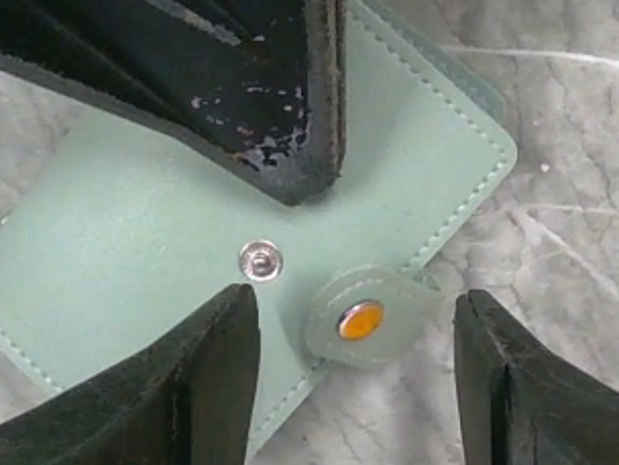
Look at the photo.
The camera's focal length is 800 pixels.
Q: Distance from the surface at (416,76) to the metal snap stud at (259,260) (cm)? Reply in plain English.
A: That's roughly 4.8 centimeters.
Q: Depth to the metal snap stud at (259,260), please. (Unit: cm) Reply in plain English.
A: Approximately 16.5 centimeters.
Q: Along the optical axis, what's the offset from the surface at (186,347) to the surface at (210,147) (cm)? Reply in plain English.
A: Something like 2.5 centimeters.
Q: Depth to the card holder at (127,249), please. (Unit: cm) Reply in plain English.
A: 16.9 centimeters or so.
